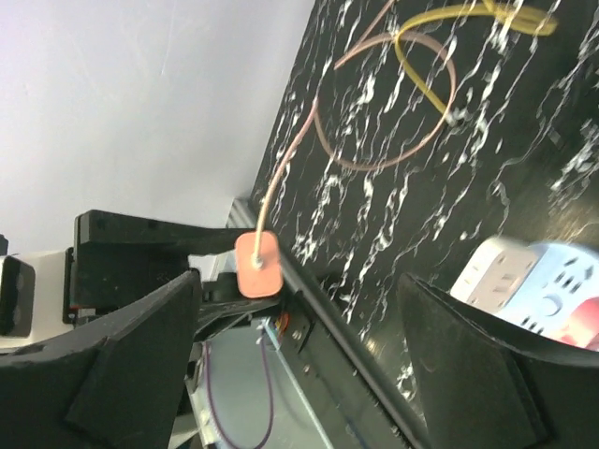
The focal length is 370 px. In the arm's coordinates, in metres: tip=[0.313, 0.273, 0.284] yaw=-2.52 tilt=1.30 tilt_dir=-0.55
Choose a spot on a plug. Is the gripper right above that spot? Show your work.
Plug: pixel (502, 262)
Spot straight below the gripper: (551, 289)
Error right in the picture ~ -0.013 m
Error up in the picture ~ 0.021 m
Picture right, in the arm's axes = (cos(yaw), sin(yaw)) = (cos(-2.52), sin(-2.52)) = (-0.813, -0.582)
Picture up, in the arm's axes = (-sin(yaw), cos(yaw)) = (0.582, -0.813)
Move = error right * picture right + error up * picture up = -0.013 * (-0.813, -0.582) + 0.021 * (0.582, -0.813) = (0.023, -0.010) m
New position = tip + move = (0.313, 0.273) + (0.023, -0.010) = (0.336, 0.263) m
Distance to move = sqrt(0.023**2 + (-0.010)**2) = 0.025 m
Lined up (within 0.02 m)? 0.025 >= 0.02, so no
